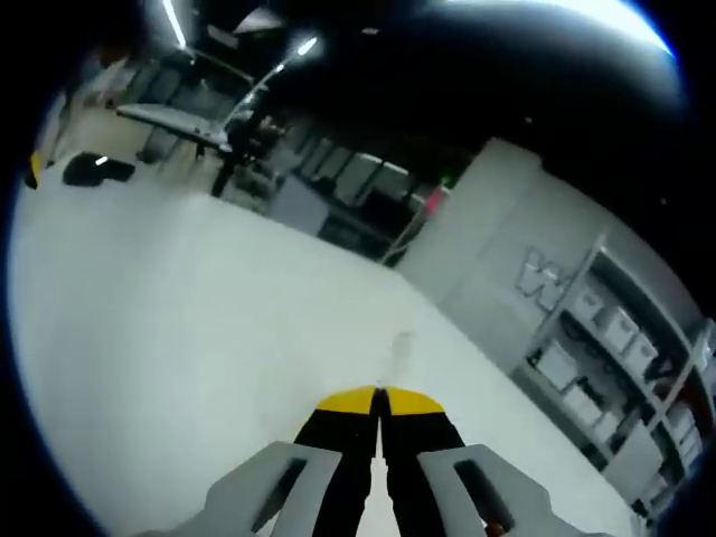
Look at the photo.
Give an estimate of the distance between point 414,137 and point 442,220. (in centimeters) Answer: 178
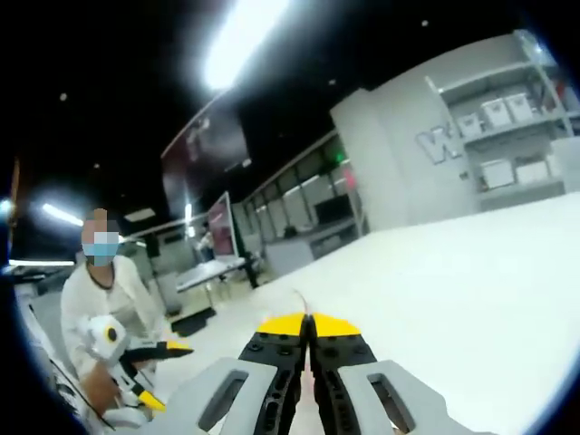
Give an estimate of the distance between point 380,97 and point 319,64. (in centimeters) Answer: 108
